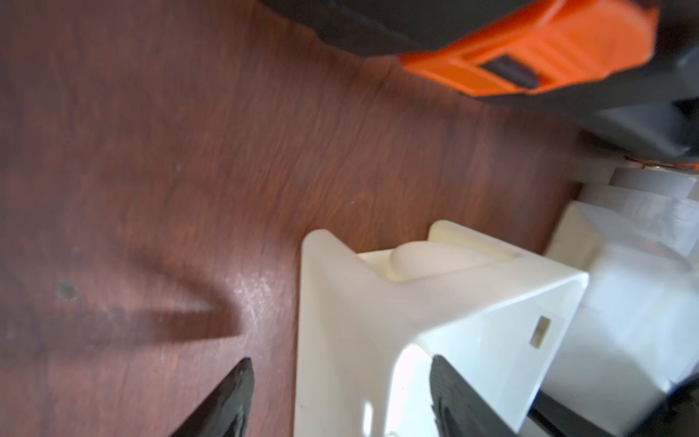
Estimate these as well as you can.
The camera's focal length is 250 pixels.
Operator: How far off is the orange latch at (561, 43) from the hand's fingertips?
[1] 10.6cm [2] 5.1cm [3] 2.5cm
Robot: [1]
